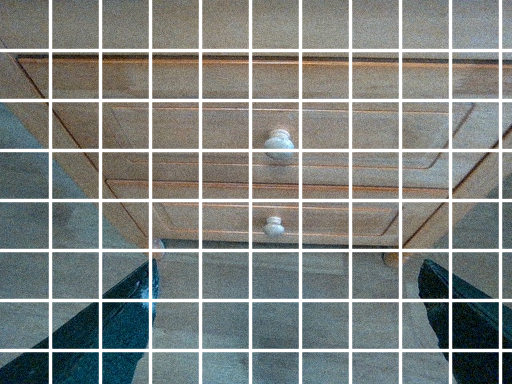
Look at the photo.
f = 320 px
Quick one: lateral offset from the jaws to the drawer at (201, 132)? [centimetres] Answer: left 5.6 cm
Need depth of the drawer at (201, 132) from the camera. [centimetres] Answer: 27.5 cm
